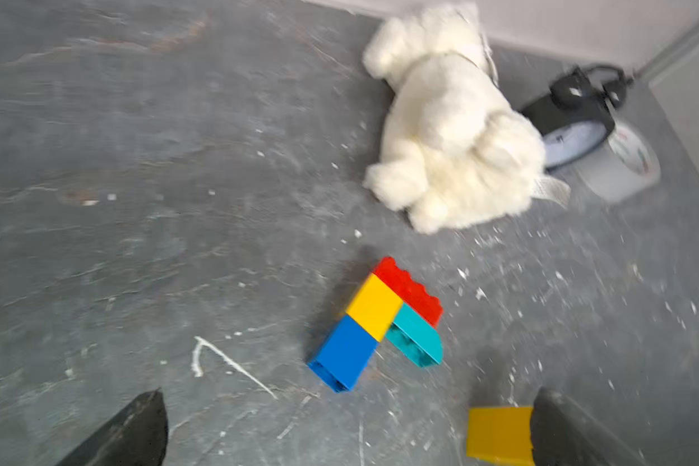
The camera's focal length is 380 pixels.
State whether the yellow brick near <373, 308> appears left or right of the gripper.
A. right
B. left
A.
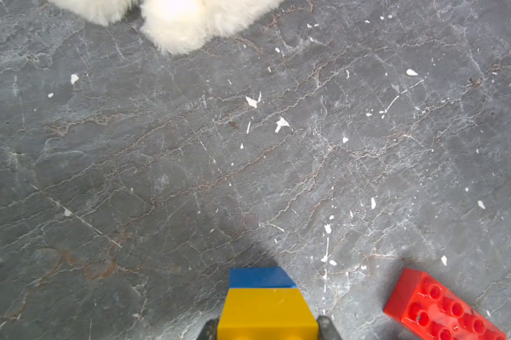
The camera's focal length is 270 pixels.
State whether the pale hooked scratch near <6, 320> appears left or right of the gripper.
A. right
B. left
B.
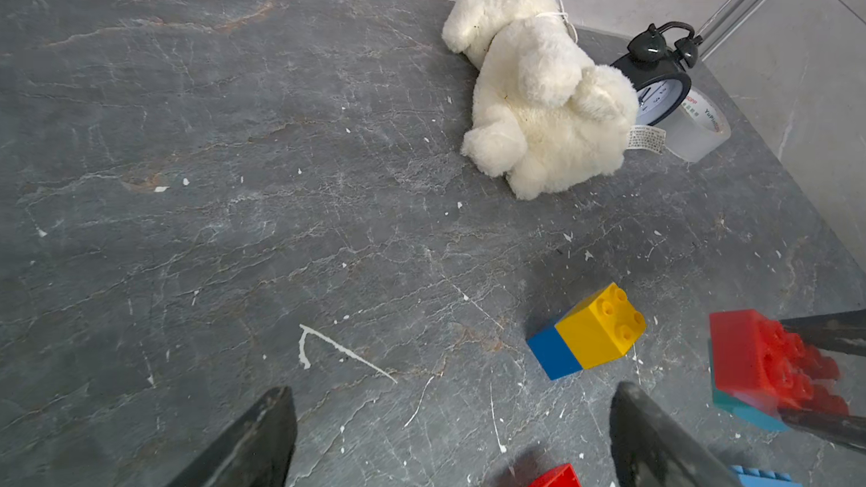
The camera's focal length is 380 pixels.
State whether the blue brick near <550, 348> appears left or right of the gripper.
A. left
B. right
B.
